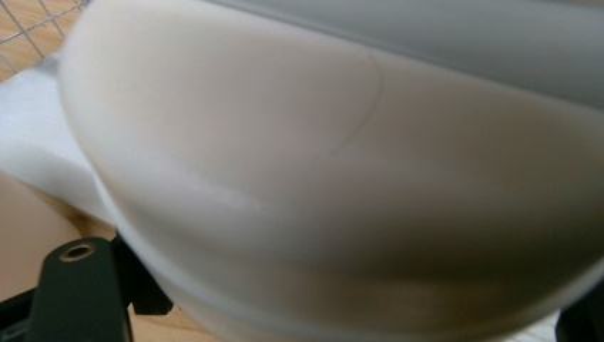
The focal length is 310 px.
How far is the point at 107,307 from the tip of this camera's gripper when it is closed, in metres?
0.075

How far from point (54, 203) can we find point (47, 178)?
0.050 feet

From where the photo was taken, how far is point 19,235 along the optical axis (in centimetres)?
11.9

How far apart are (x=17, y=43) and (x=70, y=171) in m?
0.223

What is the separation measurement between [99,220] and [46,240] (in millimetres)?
30

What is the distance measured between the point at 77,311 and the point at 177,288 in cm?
2.6

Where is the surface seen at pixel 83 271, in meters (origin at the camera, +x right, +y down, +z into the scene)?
(-0.044, 0.020, 0.062)

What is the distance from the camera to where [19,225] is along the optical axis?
120mm

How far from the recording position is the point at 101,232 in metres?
0.170

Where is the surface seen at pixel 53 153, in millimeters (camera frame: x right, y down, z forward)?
(-153, -11, 189)

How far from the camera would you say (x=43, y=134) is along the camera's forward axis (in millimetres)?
199

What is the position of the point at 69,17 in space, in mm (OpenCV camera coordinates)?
(-251, -165, 332)

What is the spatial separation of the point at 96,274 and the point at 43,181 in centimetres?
15.7

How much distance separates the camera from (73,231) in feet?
0.506

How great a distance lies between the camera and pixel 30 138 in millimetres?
197

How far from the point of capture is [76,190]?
170mm

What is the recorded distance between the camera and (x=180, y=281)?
3.03 inches

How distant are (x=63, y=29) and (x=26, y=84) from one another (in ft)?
0.392

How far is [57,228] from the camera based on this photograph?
14.2 cm

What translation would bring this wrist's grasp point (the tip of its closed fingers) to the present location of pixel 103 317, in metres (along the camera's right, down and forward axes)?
(-0.042, 0.018, -0.061)
